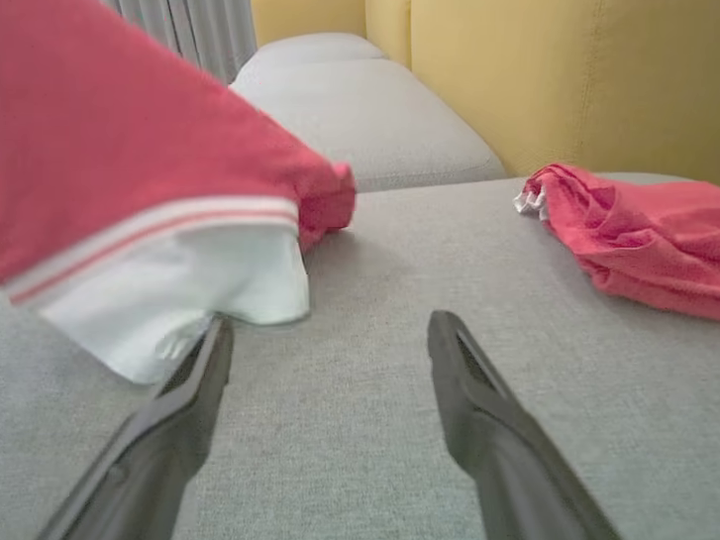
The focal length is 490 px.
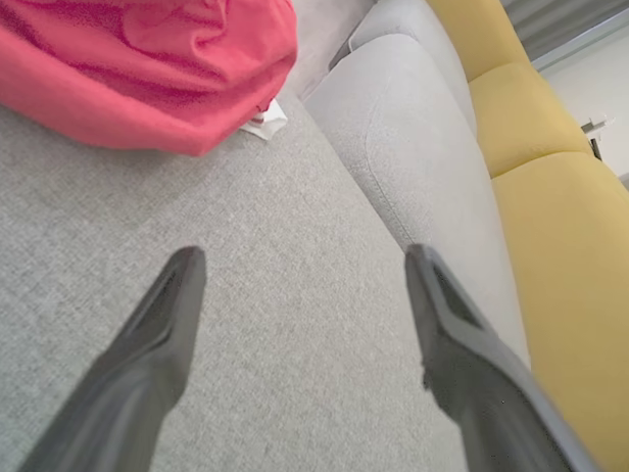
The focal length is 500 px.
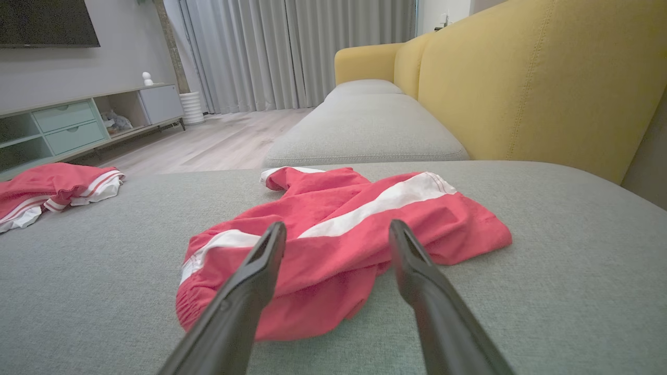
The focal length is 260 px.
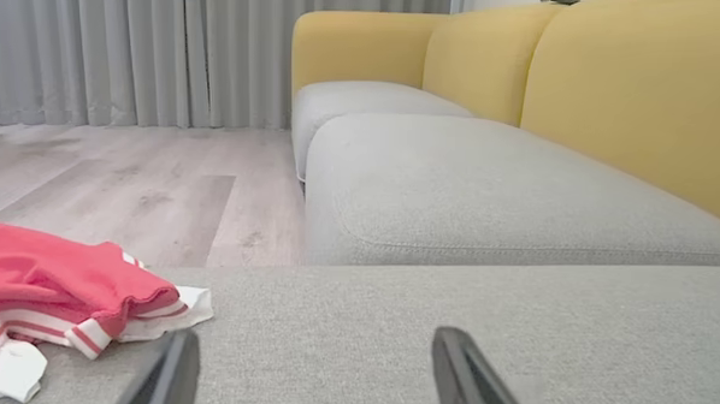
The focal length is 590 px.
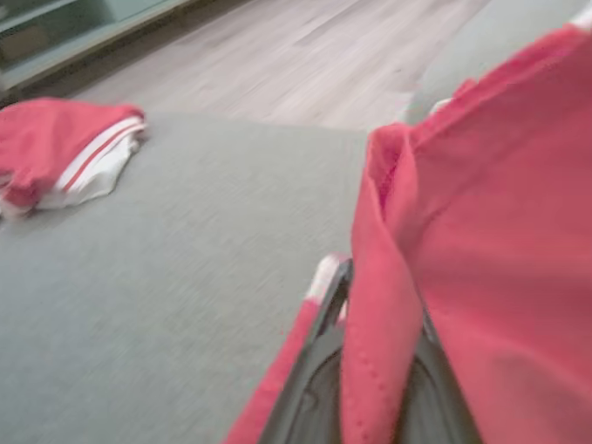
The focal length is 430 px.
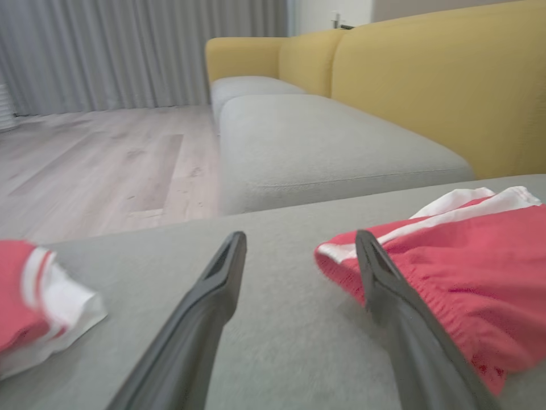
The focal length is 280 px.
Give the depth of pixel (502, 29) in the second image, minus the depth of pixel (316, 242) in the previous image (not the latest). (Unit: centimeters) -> 236.7 centimetres
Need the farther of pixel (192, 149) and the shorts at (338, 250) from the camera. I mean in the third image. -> pixel (192, 149)
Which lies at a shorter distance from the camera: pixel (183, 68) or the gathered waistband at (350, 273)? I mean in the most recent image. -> the gathered waistband at (350, 273)
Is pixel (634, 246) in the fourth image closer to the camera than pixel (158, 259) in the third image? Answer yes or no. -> no
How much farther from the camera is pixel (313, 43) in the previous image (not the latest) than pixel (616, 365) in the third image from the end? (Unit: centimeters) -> 142.9 centimetres
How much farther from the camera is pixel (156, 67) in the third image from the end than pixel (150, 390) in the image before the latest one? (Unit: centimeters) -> 346.7 centimetres
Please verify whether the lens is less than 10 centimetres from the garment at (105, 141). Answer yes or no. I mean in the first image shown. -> no
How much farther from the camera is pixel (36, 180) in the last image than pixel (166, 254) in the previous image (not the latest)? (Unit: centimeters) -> 119.7 centimetres
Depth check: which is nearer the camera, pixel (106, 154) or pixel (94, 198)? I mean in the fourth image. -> pixel (94, 198)
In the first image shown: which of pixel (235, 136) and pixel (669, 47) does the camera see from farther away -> pixel (669, 47)
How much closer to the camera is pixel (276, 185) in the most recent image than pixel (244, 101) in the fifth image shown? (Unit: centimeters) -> 97.1 centimetres
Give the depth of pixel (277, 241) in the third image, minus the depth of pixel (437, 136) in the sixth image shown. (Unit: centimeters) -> -67.3 centimetres
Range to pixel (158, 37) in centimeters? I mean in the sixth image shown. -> roughly 308.7 centimetres
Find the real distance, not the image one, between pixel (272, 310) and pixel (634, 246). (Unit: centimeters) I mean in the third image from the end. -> roughly 51.2 centimetres
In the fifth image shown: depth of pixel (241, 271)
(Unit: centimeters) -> roughly 25.9 centimetres
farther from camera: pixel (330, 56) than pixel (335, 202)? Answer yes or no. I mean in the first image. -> yes
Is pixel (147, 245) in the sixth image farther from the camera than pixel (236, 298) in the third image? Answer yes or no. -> yes
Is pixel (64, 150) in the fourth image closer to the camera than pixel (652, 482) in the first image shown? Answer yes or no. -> no
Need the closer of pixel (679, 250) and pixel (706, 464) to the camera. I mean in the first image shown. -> pixel (706, 464)
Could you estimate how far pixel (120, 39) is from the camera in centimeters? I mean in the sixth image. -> roughly 303.4 centimetres
